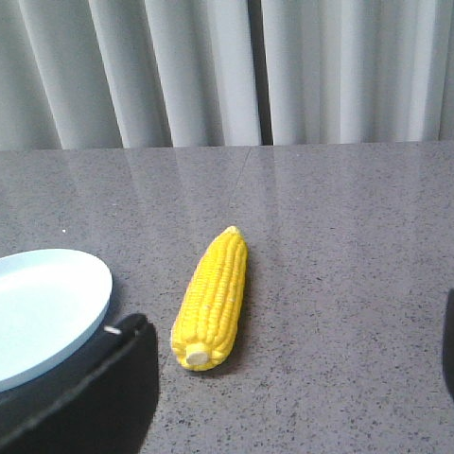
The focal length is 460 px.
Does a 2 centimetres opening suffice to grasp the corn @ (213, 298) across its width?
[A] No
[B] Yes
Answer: A
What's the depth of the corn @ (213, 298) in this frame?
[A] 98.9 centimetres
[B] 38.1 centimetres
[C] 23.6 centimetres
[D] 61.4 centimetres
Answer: B
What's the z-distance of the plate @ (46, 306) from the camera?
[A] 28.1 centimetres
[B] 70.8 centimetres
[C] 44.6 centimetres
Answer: C
